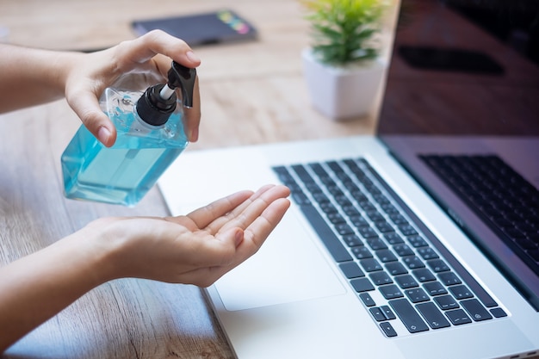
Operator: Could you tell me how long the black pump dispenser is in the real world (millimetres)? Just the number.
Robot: 64
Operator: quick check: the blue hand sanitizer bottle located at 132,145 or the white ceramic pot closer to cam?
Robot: blue hand sanitizer bottle
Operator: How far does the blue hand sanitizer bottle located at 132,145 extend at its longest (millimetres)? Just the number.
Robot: 160
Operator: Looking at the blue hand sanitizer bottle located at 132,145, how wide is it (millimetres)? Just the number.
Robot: 83
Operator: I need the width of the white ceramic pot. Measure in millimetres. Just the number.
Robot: 88
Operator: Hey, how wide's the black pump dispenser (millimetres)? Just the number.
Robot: 32
